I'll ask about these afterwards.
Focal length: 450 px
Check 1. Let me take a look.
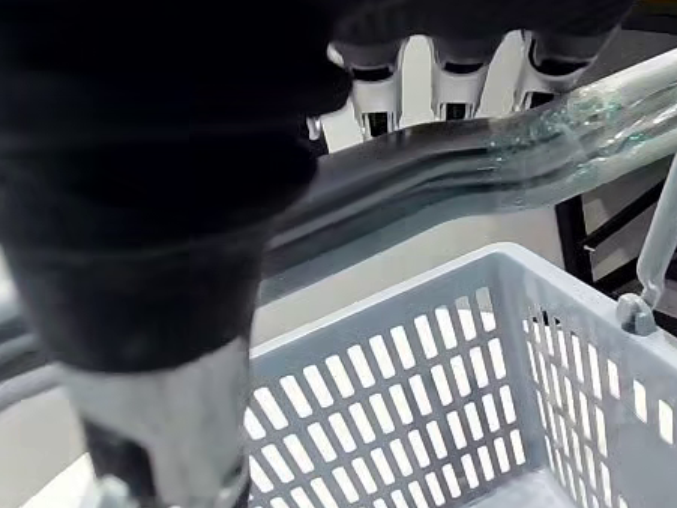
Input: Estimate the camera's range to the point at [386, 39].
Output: Relative to the camera, the point at [386, 39] sits at a depth of 79 millimeters.
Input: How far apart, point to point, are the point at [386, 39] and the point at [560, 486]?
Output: The estimated distance from the point at [560, 486] to the point at [386, 39] is 330 millimeters.
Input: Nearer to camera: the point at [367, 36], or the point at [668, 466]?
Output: In this photo, of the point at [367, 36] and the point at [668, 466], the one closer to the camera is the point at [367, 36].
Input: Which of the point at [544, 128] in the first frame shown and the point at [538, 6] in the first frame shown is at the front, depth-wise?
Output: From the camera's viewpoint, the closer of the point at [544, 128] in the first frame shown and the point at [538, 6] in the first frame shown is the point at [538, 6] in the first frame shown.
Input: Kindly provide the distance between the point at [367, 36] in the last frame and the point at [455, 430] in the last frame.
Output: distance from the point at [367, 36] in the last frame to the point at [455, 430] in the last frame is roughly 294 millimeters
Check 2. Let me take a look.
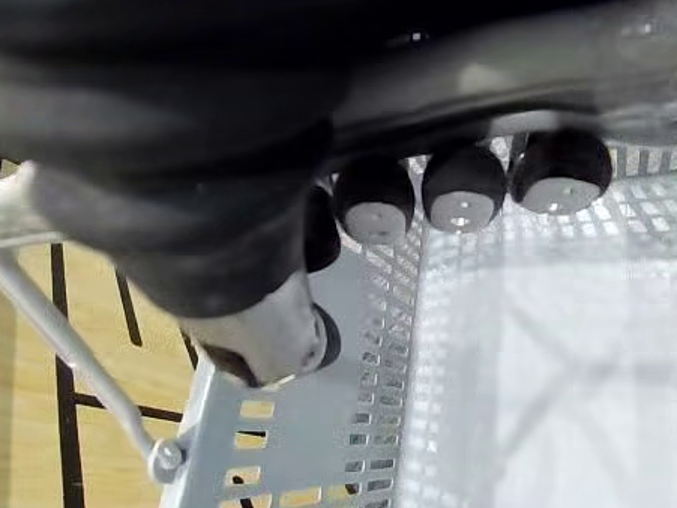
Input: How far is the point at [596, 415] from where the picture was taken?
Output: From where the picture was taken, the point at [596, 415] is about 291 millimeters away.
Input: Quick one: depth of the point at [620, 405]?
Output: The distance between the camera and the point at [620, 405] comes out to 286 millimeters.
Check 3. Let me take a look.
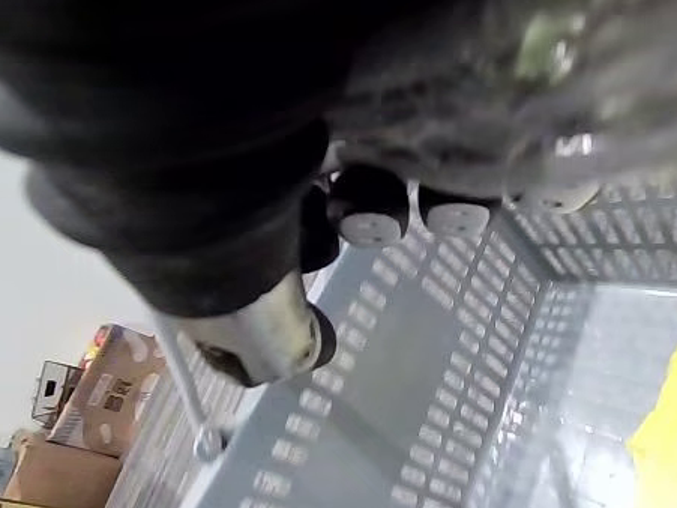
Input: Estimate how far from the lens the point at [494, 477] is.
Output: Relative to the camera, the point at [494, 477] sits at a depth of 284 millimeters.
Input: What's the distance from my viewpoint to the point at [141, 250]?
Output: The range from the camera to the point at [141, 250] is 62 millimeters.
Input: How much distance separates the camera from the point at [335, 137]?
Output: The estimated depth of the point at [335, 137] from the camera is 79 millimeters.
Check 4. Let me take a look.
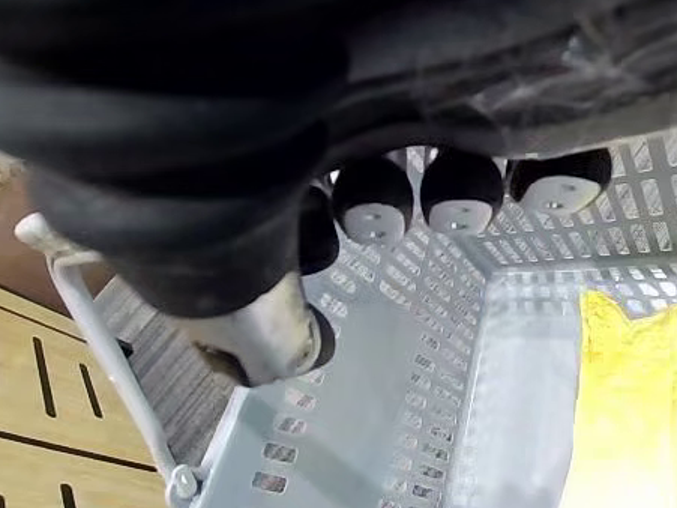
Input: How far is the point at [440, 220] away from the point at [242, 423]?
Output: A straight line from the point at [440, 220] to the point at [242, 423] would be 124 millimeters long.
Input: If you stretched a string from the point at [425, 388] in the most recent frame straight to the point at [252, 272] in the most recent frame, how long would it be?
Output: Taking depth into account, the point at [425, 388] in the most recent frame and the point at [252, 272] in the most recent frame are 253 millimeters apart.
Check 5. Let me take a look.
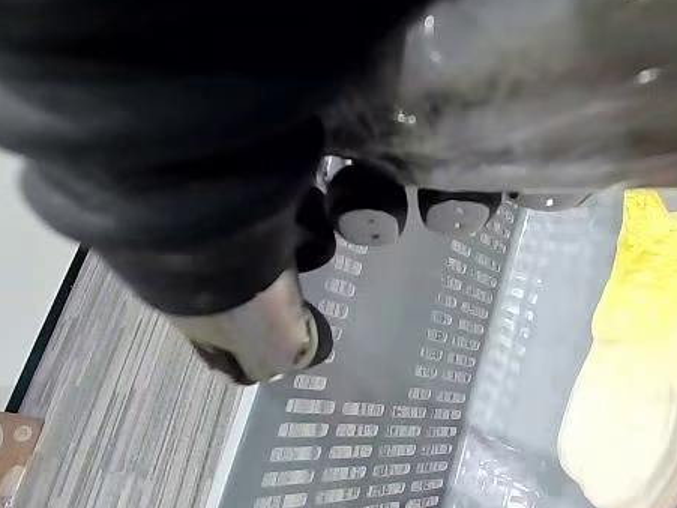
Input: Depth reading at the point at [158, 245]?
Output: The depth of the point at [158, 245] is 63 millimeters.
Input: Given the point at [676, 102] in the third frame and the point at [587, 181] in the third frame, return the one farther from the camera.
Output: Out of the point at [676, 102] in the third frame and the point at [587, 181] in the third frame, the one further from the camera is the point at [587, 181] in the third frame.
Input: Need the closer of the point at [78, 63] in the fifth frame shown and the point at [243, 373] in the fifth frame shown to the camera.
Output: Checking the point at [78, 63] in the fifth frame shown against the point at [243, 373] in the fifth frame shown, the one with less depth is the point at [78, 63] in the fifth frame shown.
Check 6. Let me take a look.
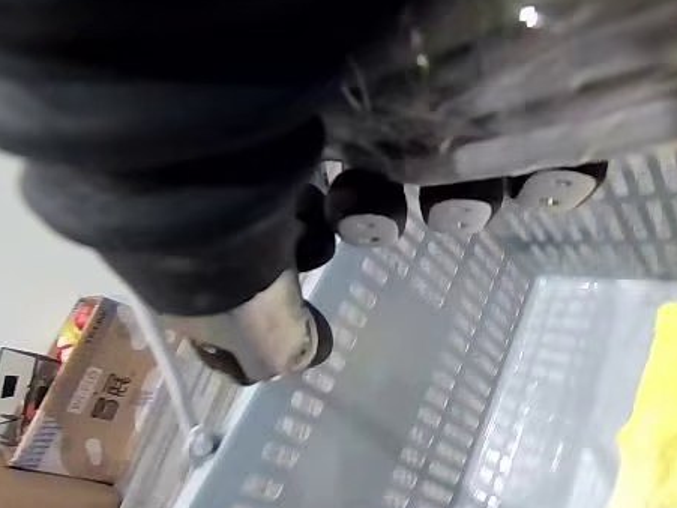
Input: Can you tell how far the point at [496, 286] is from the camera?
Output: Relative to the camera, the point at [496, 286] sits at a depth of 294 millimeters.
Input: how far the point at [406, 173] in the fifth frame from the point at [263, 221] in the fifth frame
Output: A string stretched from the point at [406, 173] in the fifth frame to the point at [263, 221] in the fifth frame would measure 30 millimeters.
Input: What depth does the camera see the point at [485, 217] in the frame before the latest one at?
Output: The estimated depth of the point at [485, 217] in the frame before the latest one from the camera is 104 millimeters.
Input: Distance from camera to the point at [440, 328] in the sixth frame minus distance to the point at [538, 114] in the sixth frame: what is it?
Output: The range offset of the point at [440, 328] in the sixth frame beyond the point at [538, 114] in the sixth frame is 198 millimeters.
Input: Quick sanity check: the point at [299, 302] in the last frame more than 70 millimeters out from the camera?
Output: Yes
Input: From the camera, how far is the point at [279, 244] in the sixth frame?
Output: From where the picture was taken, the point at [279, 244] in the sixth frame is about 72 millimeters away.
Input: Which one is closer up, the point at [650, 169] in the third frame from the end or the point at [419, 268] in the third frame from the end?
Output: Looking at the point at [650, 169] in the third frame from the end and the point at [419, 268] in the third frame from the end, the camera sits closer to the point at [650, 169] in the third frame from the end.
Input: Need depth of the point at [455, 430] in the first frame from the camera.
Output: Relative to the camera, the point at [455, 430] in the first frame sits at a depth of 313 millimeters.
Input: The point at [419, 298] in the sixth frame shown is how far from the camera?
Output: In camera coordinates, the point at [419, 298] in the sixth frame shown has a depth of 247 millimeters.
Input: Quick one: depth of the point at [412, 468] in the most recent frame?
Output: Seen from the camera, the point at [412, 468] in the most recent frame lies at a depth of 245 millimeters.
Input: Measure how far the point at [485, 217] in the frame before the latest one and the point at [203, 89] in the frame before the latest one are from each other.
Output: The distance separating the point at [485, 217] in the frame before the latest one and the point at [203, 89] in the frame before the latest one is roughly 73 millimeters.
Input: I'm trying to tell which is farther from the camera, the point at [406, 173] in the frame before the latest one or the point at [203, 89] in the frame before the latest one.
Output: Measured from the camera, the farther of the point at [406, 173] in the frame before the latest one and the point at [203, 89] in the frame before the latest one is the point at [406, 173] in the frame before the latest one.
